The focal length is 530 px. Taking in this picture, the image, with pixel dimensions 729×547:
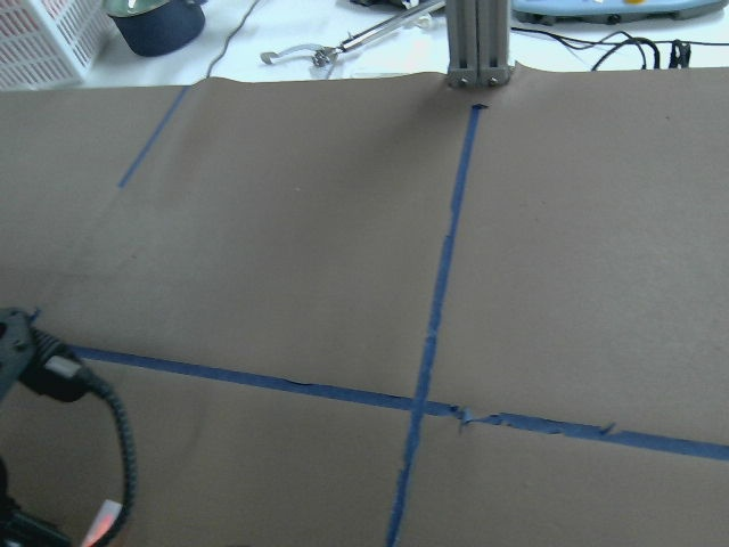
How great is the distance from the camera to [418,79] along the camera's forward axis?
0.620 m

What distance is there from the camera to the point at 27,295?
1.792 feet

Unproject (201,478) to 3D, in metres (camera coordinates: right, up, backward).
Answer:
(-0.124, -0.155, -0.395)

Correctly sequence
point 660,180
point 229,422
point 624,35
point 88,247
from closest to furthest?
point 229,422, point 660,180, point 88,247, point 624,35

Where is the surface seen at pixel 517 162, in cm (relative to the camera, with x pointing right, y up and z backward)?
(14.8, 10.7, -51.3)

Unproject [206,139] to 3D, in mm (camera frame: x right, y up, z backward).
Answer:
(-193, 160, -638)

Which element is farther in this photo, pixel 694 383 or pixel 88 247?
pixel 88 247

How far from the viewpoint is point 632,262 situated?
425mm

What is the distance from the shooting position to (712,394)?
35.5 centimetres

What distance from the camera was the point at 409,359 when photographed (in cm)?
41.6

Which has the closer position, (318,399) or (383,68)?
(318,399)

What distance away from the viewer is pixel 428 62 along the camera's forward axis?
795mm

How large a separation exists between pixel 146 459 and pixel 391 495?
0.645 feet

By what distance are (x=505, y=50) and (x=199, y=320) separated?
0.407 m

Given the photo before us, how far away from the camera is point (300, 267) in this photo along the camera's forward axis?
493mm

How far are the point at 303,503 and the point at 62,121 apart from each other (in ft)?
2.119

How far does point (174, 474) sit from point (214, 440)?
3.7cm

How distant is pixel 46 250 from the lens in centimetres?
58.2

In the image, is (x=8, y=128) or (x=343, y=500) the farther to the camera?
(x=8, y=128)

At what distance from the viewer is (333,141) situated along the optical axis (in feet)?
1.929

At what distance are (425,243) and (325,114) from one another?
23.6 cm

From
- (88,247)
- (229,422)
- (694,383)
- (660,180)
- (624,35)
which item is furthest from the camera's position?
(624,35)

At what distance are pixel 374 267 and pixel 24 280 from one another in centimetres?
38.2
